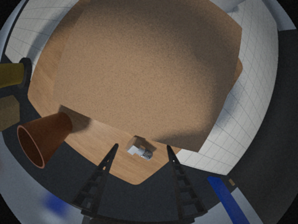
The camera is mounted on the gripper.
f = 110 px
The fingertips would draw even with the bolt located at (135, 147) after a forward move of 0.8cm.
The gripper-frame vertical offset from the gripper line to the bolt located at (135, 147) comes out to 1.1cm down.
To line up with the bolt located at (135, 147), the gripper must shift left.
